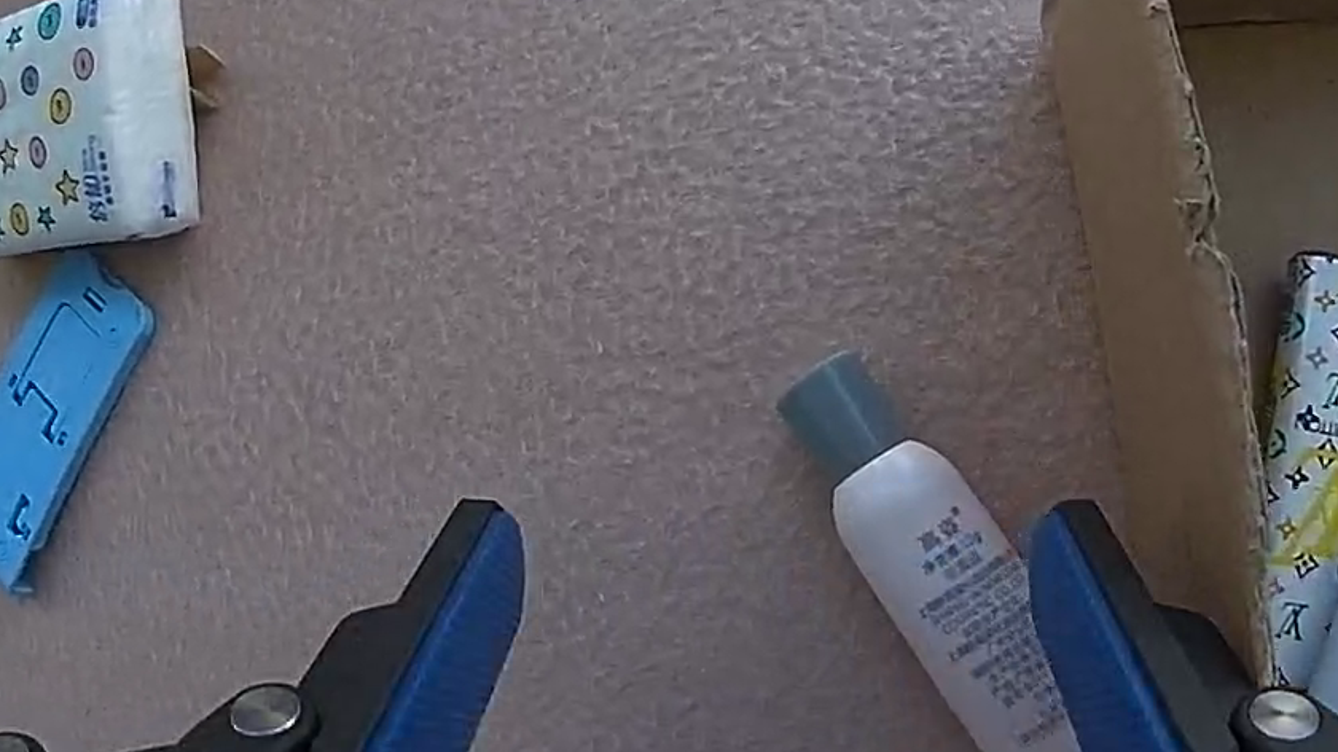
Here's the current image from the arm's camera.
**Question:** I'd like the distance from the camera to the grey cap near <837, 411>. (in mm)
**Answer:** Measured from the camera, the grey cap near <837, 411> is 146 millimetres away.

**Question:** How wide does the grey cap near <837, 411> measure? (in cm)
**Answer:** Measured across, the grey cap near <837, 411> comes to 1.4 centimetres.

